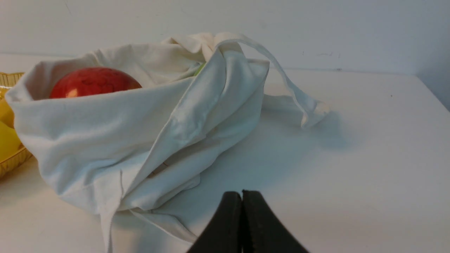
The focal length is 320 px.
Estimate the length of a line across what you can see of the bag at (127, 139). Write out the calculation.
Real span ≈ 24.1 cm
Endpoints: (64, 200), (238, 34)
Apparent span = √((238 - 64)² + (200 - 34)²) = 240 px
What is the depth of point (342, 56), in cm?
62.3
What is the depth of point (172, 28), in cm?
62.0
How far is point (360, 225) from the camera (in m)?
0.093
